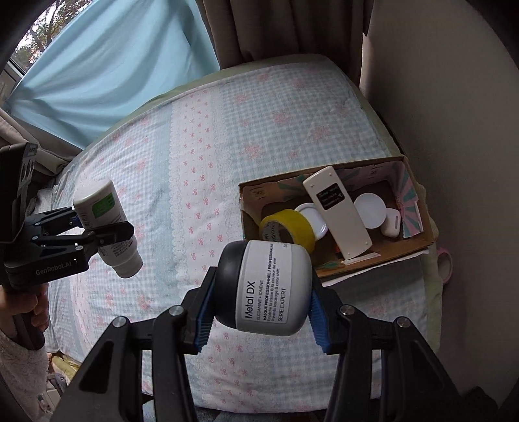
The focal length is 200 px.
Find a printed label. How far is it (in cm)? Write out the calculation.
Location: (265, 295)
Endpoints: (243, 280), (290, 284)
Apparent size = √((290 - 243)² + (284 - 280)²) = 47 px
True size ≈ 2.1 cm
Distance from the camera = focal length · true size / apparent size = 200 · 2.1 / 47 = 8.9 cm
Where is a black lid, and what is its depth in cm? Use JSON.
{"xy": [229, 264], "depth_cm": 9.2}
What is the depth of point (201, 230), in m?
0.442
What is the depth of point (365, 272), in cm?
34.2
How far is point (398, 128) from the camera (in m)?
0.529
